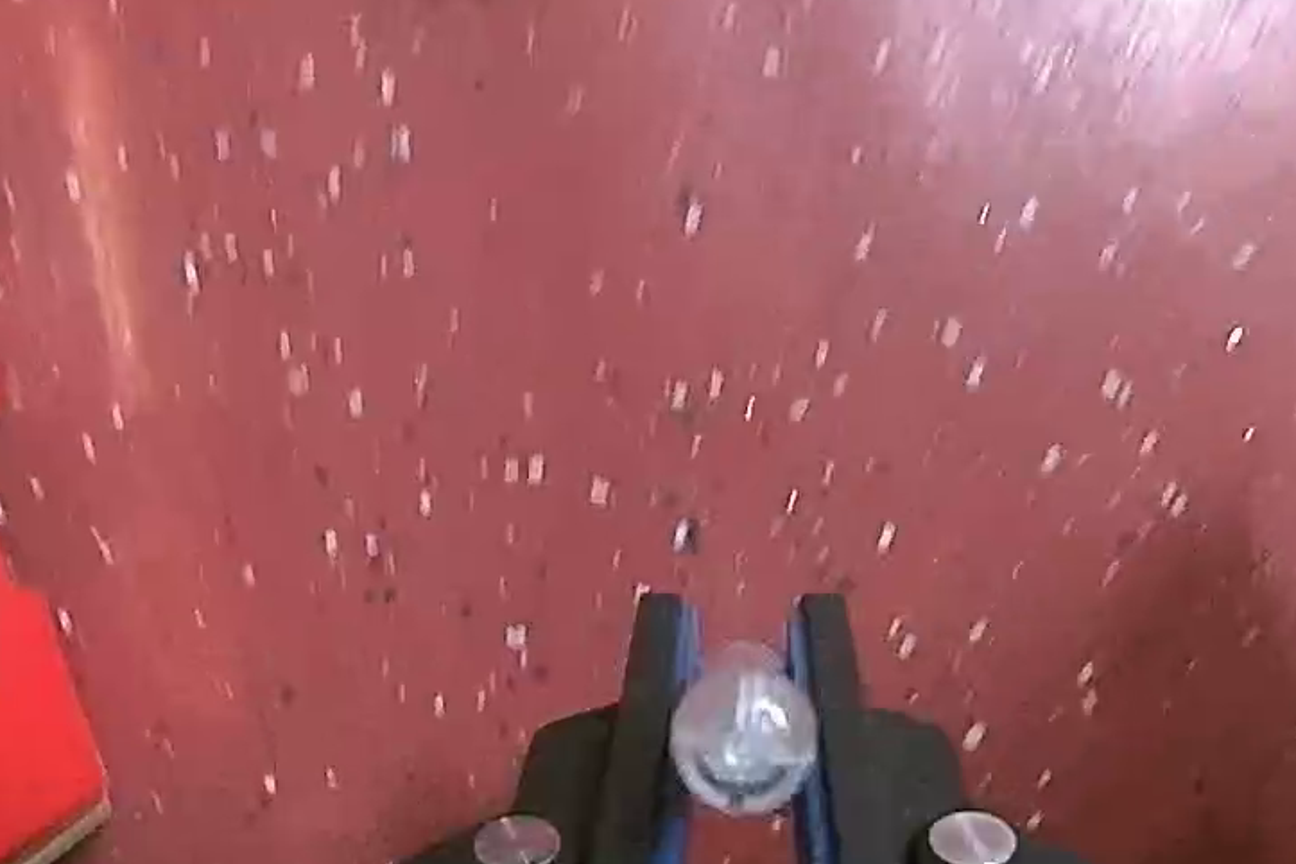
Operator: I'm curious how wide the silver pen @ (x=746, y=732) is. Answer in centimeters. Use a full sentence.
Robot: To grasp the silver pen @ (x=746, y=732), the gripper must open about 1.2 cm.
